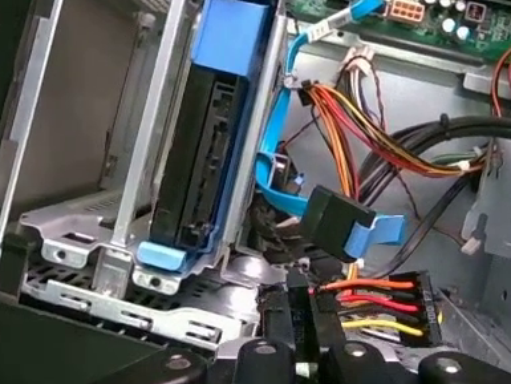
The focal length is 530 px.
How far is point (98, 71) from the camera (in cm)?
29.8
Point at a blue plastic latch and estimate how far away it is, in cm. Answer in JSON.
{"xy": [157, 255], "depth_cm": 18.4}
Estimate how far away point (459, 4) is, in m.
0.313
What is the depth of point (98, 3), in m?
0.274
